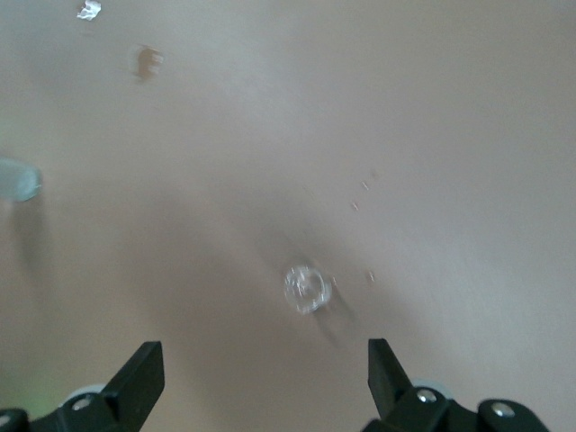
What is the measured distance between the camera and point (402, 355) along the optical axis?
1.368 ft

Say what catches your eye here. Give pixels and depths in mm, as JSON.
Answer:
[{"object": "cup", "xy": [306, 289], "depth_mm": 469}]

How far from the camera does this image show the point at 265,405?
46.0 centimetres

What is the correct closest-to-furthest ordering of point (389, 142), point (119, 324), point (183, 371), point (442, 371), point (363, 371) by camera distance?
1. point (442, 371)
2. point (363, 371)
3. point (389, 142)
4. point (183, 371)
5. point (119, 324)

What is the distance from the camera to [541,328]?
377mm

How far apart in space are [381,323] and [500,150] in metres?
0.256

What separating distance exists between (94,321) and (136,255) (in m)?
0.134

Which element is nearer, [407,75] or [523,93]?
[523,93]

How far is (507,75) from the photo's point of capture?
430mm

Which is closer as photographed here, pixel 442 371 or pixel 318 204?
pixel 442 371

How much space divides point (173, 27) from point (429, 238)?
573 millimetres

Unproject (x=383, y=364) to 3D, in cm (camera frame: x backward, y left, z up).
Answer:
(-12.5, -3.4, -5.3)

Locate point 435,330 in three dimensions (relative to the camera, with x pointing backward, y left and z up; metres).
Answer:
(-0.410, -0.171, -0.134)

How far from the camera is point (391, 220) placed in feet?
1.470

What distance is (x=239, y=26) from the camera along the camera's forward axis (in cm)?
58.1

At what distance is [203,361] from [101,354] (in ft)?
0.629

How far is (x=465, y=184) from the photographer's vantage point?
42.6cm

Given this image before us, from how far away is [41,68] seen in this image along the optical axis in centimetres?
73.2
